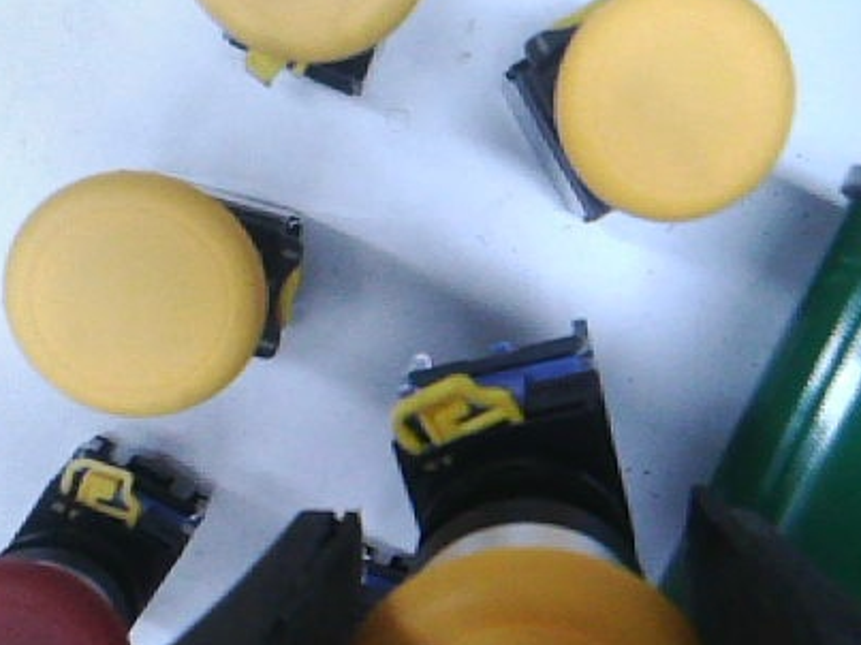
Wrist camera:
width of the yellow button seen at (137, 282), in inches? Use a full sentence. The yellow button seen at (137, 282) is roughly 1.5 inches across.
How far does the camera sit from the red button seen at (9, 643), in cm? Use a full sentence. From the viewpoint of this photo, the red button seen at (9, 643) is 16.8 centimetres away.
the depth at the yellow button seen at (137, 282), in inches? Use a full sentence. The yellow button seen at (137, 282) sits 6.3 inches from the camera.
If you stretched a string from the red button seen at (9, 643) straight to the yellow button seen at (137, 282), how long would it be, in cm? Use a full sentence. The yellow button seen at (137, 282) lies at a distance from the red button seen at (9, 643) of about 6.2 centimetres.
